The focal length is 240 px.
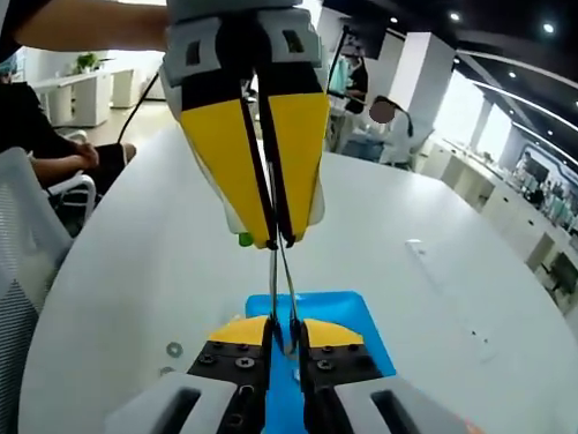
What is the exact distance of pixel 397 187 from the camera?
70.1 centimetres

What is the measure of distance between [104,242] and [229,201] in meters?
0.30

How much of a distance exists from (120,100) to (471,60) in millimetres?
6006

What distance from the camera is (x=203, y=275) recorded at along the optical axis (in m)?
0.28

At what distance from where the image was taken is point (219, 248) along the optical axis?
0.32m

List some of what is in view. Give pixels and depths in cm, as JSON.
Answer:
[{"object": "container", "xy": [325, 313], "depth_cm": 24.6}, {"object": "table washers", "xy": [174, 349], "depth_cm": 19.1}]

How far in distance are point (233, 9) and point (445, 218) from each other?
2.374ft

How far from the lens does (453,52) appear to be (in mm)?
2705

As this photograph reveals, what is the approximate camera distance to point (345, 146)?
7.397 ft

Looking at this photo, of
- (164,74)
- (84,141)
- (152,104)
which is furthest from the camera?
(152,104)

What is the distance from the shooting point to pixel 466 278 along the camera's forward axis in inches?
15.55

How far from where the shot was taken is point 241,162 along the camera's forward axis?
0.07 m

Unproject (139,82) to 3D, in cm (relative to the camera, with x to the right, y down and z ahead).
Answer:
(-245.7, -217.8, 299.1)

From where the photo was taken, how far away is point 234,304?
256mm

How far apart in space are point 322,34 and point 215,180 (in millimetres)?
4491

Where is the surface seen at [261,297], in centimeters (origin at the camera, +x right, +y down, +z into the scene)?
(-2.5, 7.2, 21.1)

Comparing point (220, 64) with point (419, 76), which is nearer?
point (220, 64)

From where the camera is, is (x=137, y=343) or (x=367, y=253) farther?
(x=367, y=253)
